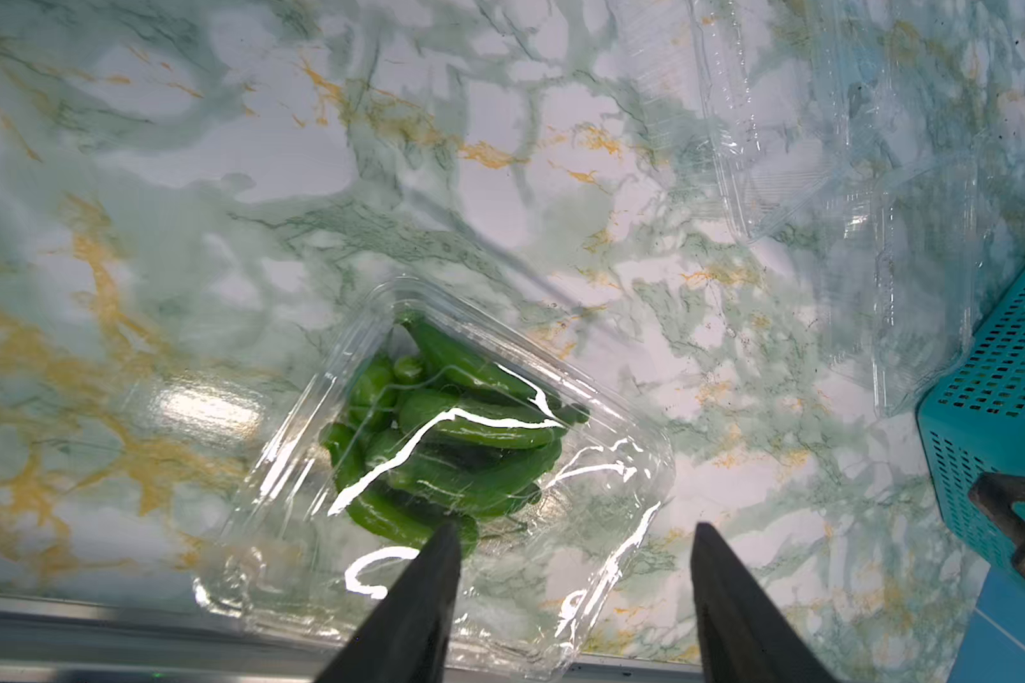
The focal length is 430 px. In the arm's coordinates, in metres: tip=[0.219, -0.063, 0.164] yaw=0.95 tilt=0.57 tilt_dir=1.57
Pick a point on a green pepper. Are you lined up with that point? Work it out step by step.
Green pepper: at (426, 402)
Going straight down, the gripper lands at: (445, 380)
Gap right in the picture ≈ -0.010 m
Gap up in the picture ≈ -0.007 m
Picture right, in the arm's axes = (cos(yaw), sin(yaw)) = (cos(0.95), sin(0.95)) = (0.582, 0.813)
Picture up, in the arm's axes = (-sin(yaw), cos(yaw)) = (-0.813, 0.582)
Move = gap right · picture right + gap up · picture up = -0.010 · (0.582, 0.813) + (-0.007) · (-0.813, 0.582) = (0.000, -0.012) m
Goal = tip + move = (0.219, -0.063) + (0.000, -0.012) = (0.219, -0.075) m
Length of the move = √(0.000² + (-0.012)²) = 0.012 m
Lined up (within 0.02 m)? 0.012 < 0.02, so yes
